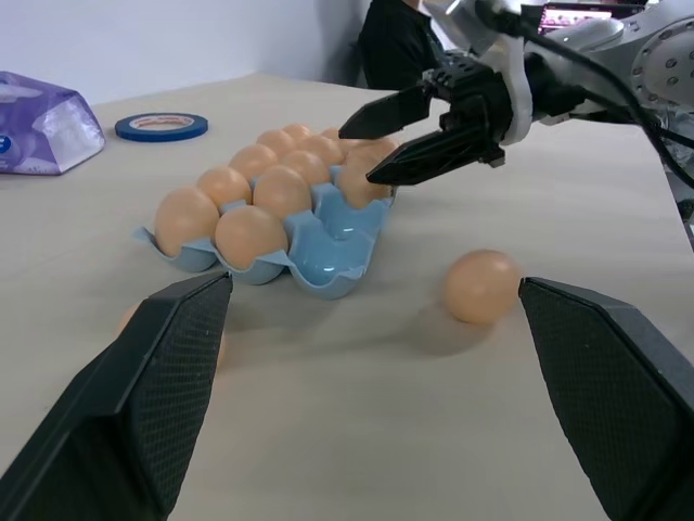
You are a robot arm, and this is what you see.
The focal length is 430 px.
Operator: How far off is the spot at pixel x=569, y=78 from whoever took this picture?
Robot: The camera is 277 mm from the spot at pixel x=569, y=78.
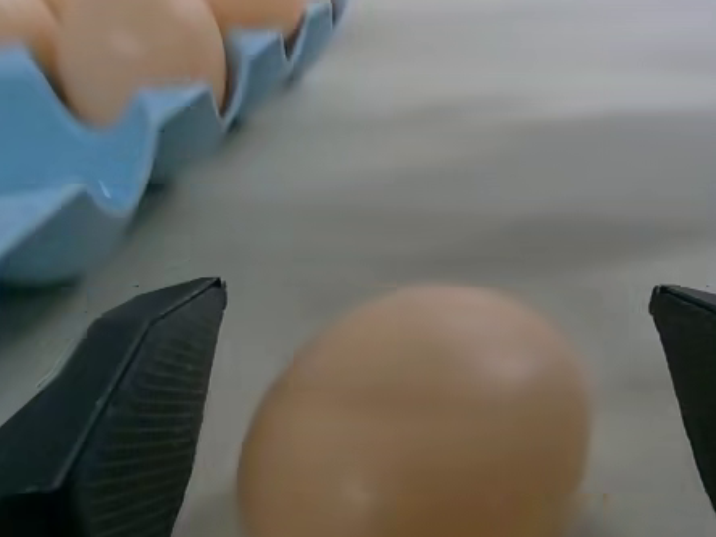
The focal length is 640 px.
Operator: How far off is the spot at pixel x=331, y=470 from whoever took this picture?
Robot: The camera is 80 mm from the spot at pixel x=331, y=470.
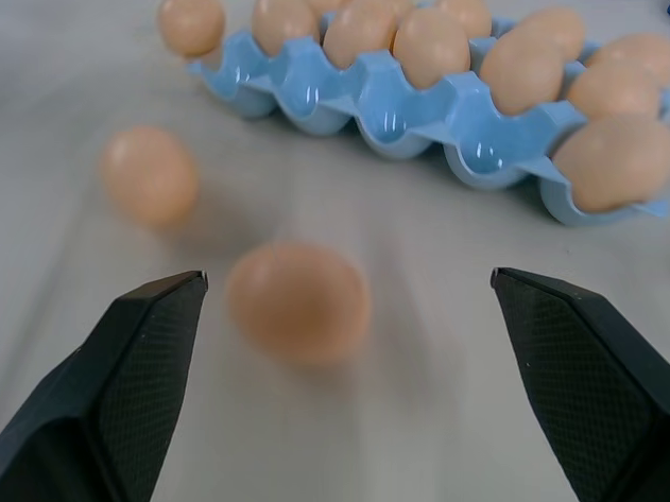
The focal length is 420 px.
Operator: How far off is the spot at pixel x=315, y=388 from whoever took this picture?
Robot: The camera is 145 mm from the spot at pixel x=315, y=388.
